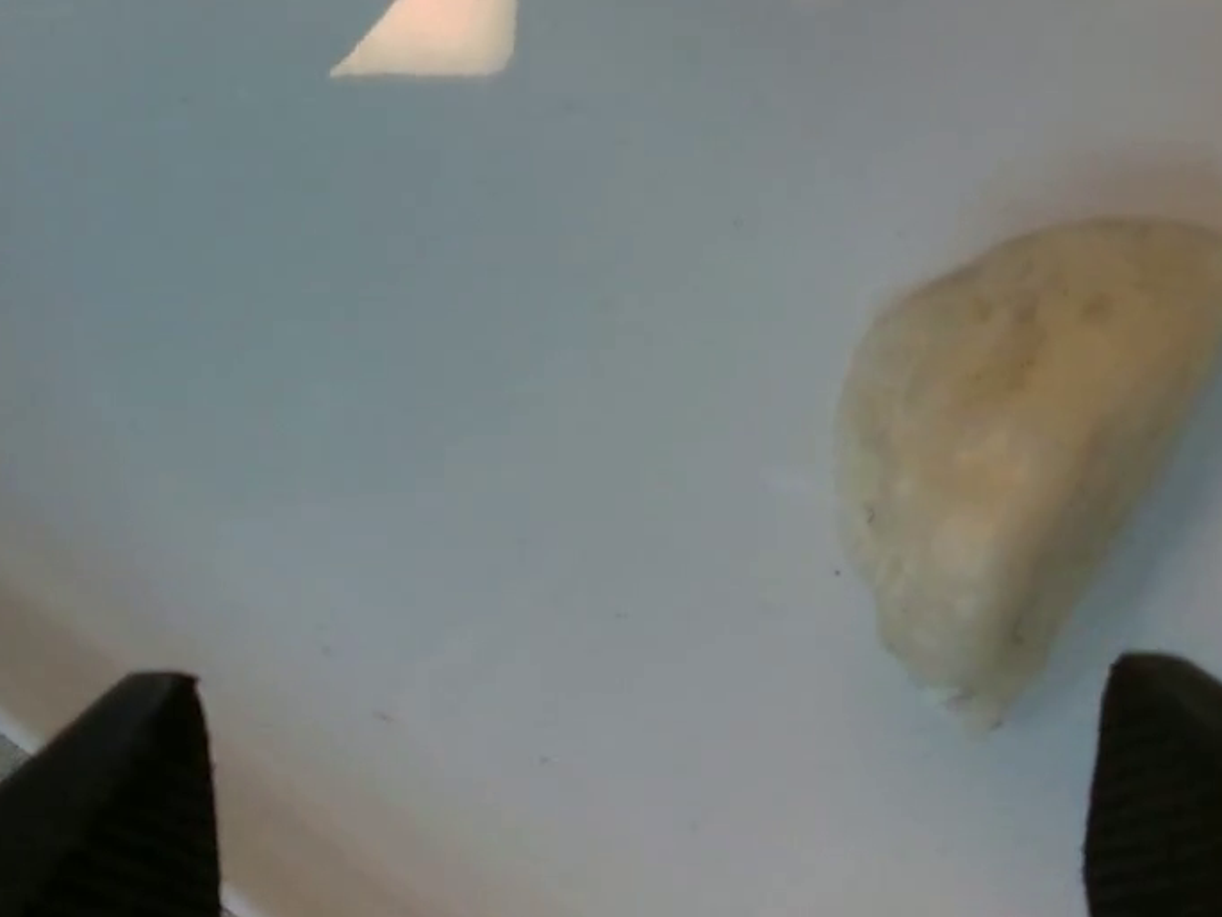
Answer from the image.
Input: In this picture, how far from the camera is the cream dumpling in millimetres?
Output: 170 millimetres
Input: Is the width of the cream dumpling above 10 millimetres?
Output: yes
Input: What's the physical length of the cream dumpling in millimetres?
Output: 52 millimetres
